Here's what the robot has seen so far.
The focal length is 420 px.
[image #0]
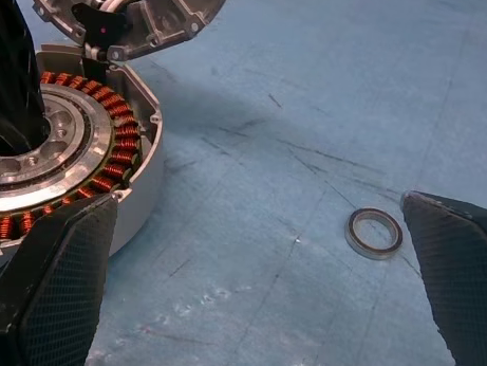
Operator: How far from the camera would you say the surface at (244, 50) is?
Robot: ~9.3 in
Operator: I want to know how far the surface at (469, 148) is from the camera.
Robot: ~8.2 in
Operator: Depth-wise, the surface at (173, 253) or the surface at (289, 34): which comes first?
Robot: The surface at (173, 253)
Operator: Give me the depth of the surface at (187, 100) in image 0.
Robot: ~7.9 in
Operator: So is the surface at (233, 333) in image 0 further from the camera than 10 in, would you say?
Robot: No
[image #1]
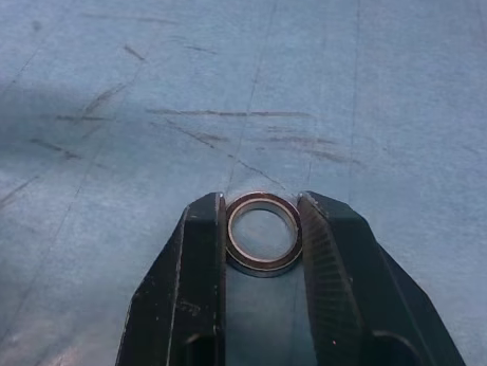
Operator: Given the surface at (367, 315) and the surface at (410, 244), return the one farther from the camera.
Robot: The surface at (410, 244)
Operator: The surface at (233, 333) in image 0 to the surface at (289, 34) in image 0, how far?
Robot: ~7.4 in
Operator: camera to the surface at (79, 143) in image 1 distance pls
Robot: ~4.5 in
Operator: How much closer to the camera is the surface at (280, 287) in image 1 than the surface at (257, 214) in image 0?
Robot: 2.5 in
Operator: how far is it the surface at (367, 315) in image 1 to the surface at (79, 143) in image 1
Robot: ~3.4 in
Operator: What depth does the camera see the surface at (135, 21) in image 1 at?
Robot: ~5.8 in
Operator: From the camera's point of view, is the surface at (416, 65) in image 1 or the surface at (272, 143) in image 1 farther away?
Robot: The surface at (416, 65) in image 1
